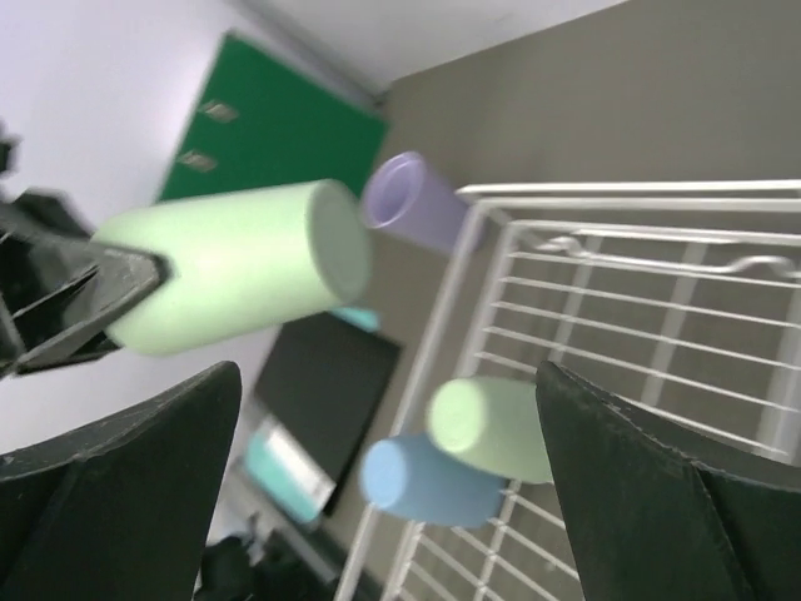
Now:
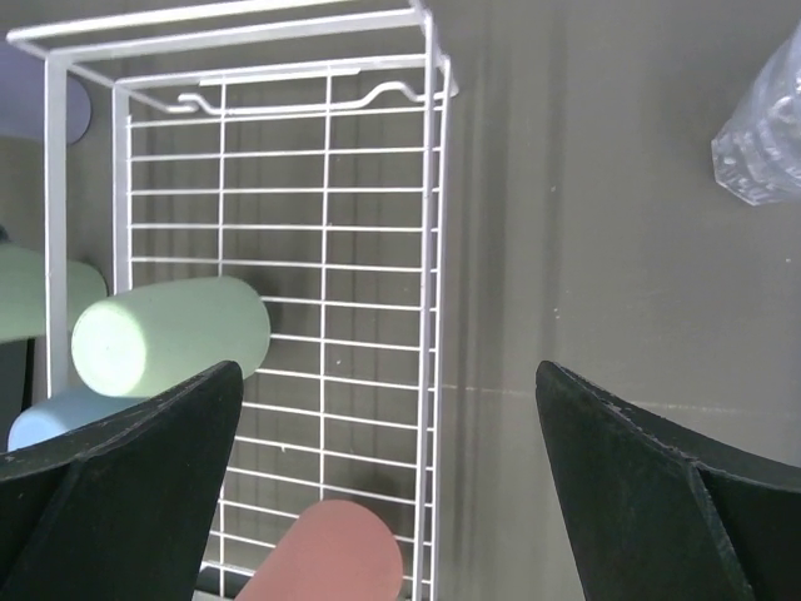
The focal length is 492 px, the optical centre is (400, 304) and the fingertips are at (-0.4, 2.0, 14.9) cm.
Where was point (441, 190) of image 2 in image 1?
[794, 369]
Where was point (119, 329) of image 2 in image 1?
[468, 403]
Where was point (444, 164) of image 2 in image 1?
out of view
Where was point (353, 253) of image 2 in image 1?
[683, 406]
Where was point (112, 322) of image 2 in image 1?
[464, 396]
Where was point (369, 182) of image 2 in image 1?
[719, 344]
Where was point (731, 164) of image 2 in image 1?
out of view
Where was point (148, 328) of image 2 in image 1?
[490, 408]
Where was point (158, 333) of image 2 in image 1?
[495, 415]
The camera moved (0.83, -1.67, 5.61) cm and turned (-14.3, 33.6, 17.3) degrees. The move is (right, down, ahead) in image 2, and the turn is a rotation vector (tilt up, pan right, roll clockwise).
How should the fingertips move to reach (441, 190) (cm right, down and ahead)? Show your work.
In image 1: (794, 369)
Lens distortion: small
With the camera's turn undone = (794, 369) rotated by (14.3, -33.6, -17.3) degrees = (434, 186)
Parallax in x = 434 - 441 = -7 px, too small to triangulate
Depth ≈ 30.5 cm
Right of the camera = (x - centre x) * depth / focal length = (441 - 400) * 30.5 / 492 = 2.5 cm
Down from the camera = (y - centre y) * depth / focal length = (190 - 304) * 30.5 / 492 = -7.1 cm
From the fingertips = (right, down, depth) - fingertips = (2.5, -7.1, 30.5) - (-0.4, 2.0, 14.9) = (2.9, -9.1, 15.6) cm
Between the fingers? no
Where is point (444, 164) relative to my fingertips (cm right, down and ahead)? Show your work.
In image 1: out of view, so can't triangulate
Depth ≈ 30.6 cm
Right of the camera = (x - centre x) * depth / focal length = (444 - 400) * 30.6 / 492 = 2.7 cm
Down from the camera = (y - centre y) * depth / focal length = (164 - 304) * 30.6 / 492 = -8.7 cm
From the fingertips = (right, down, depth) - fingertips = (2.7, -8.7, 30.6) - (-0.4, 2.0, 14.9) = (3.1, -10.7, 15.7) cm
Between the fingers? no
